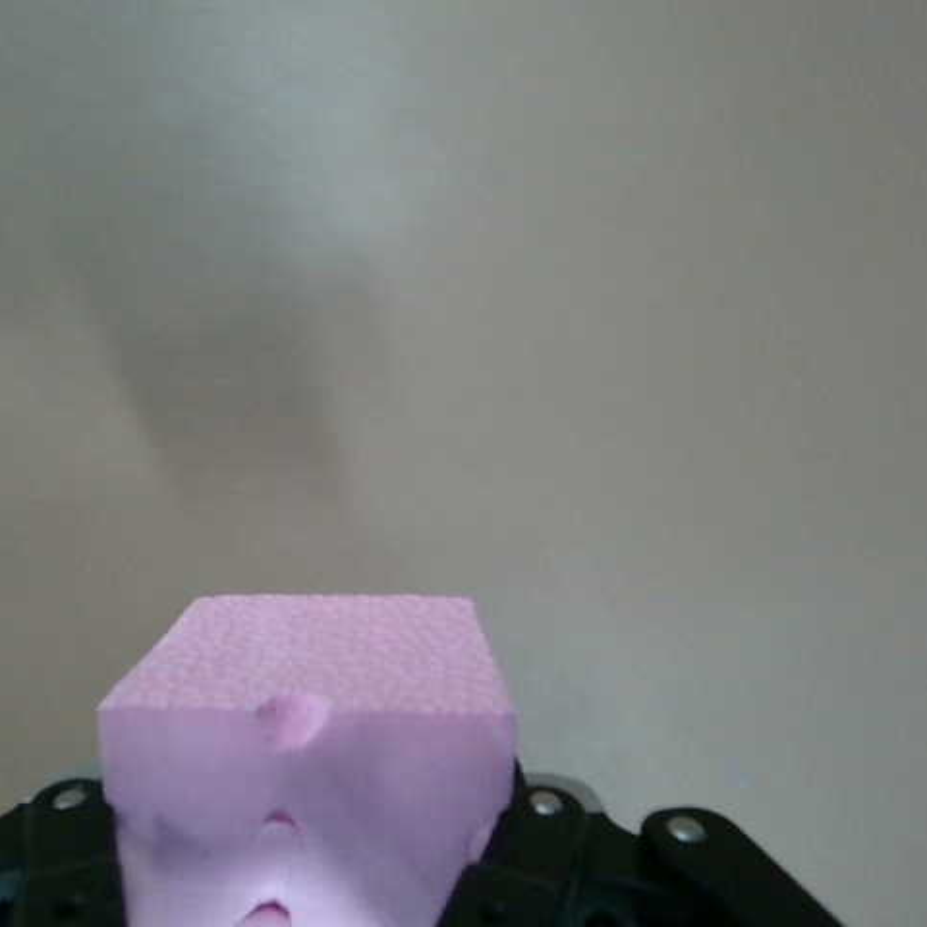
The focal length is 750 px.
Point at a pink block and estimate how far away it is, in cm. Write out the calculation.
Pixel: (306, 752)
Opposite edges: (103, 761), (512, 761)
Size in the image = 512 - 103 = 409 px
Actual size ≈ 5.7 cm
Distance = focal length · actual size / size in the image = 750 · 5.7 / 409 = 10.5 cm
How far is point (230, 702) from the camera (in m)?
0.106
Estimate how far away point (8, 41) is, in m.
0.280
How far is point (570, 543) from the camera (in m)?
0.302
